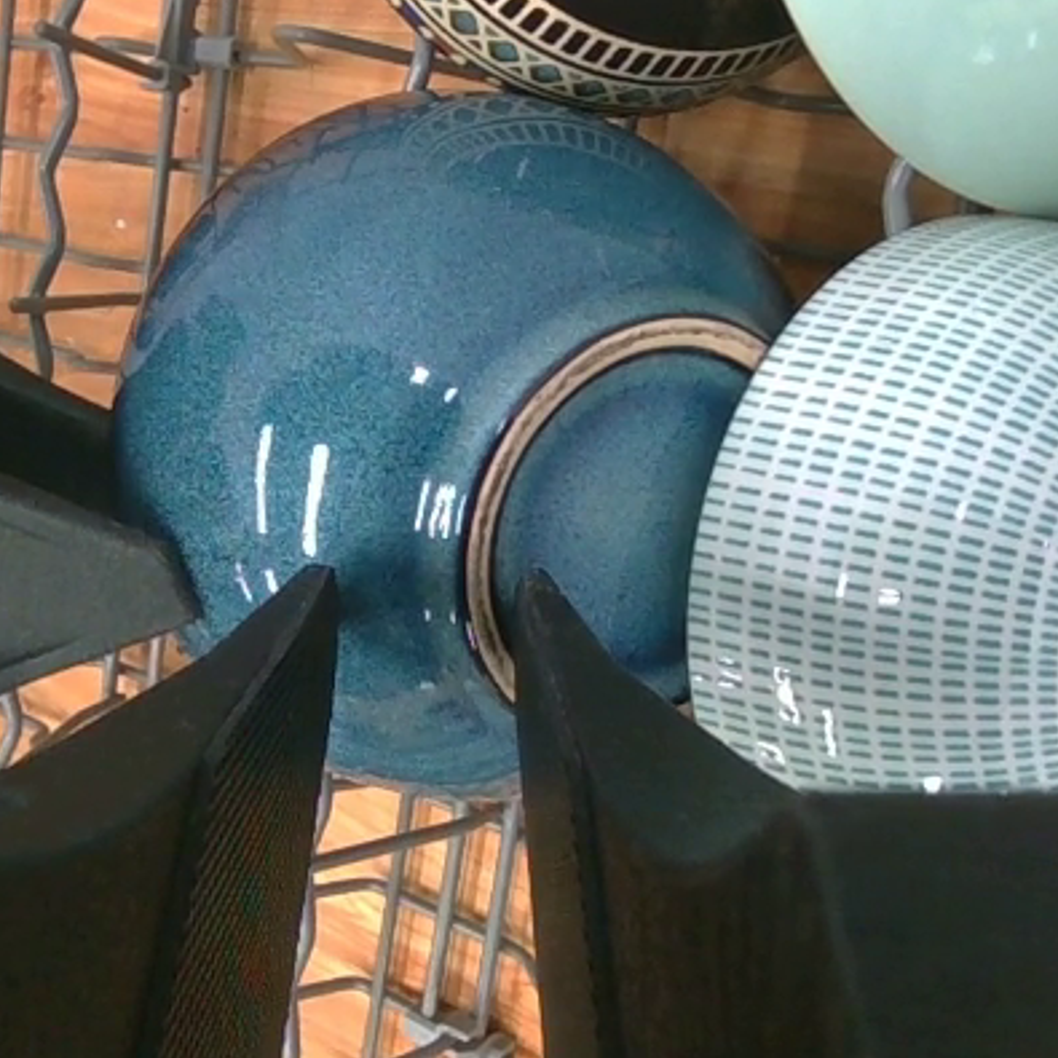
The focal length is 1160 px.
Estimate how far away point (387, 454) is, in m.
0.151
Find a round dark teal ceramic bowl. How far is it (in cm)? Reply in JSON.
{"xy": [467, 312], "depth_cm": 15.3}
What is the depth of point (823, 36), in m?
0.154
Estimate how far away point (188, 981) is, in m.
0.071
